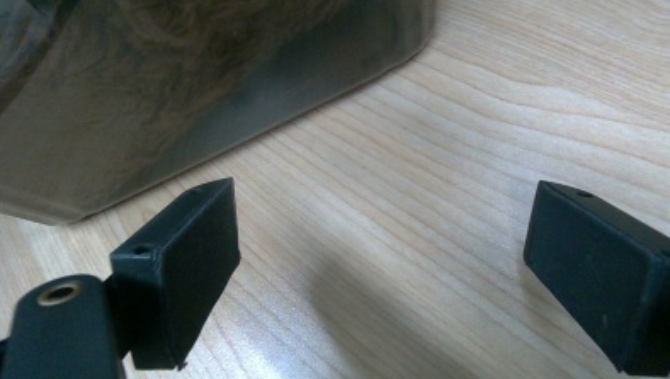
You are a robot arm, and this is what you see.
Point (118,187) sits 148 mm from the camera.
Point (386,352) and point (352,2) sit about 108 mm from each other.
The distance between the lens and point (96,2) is 89 mm.
